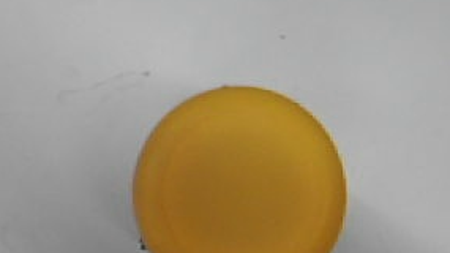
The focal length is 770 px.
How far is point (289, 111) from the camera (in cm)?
14.1
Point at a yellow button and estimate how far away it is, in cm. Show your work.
Pixel: (240, 184)
Endpoints: (133, 194), (345, 194)
Apparent size = 345 - 133 = 212 px
Real size ≈ 3.8 cm
Depth = focal length · real size / apparent size = 770 · 3.8 / 212 = 13.8 cm
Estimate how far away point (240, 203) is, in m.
0.138
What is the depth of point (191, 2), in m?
0.215
